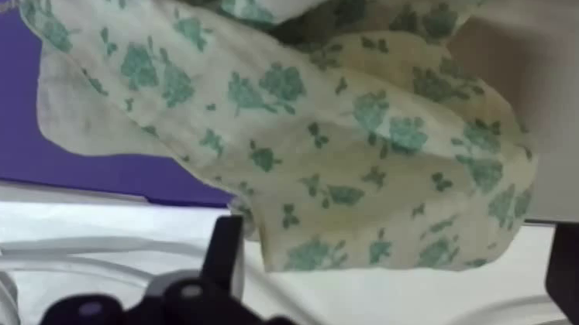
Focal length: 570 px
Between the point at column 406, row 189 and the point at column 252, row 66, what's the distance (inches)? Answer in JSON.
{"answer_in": 2.5}
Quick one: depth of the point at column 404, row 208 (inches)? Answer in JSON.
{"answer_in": 7.0}
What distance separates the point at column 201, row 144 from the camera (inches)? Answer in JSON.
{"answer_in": 8.0}
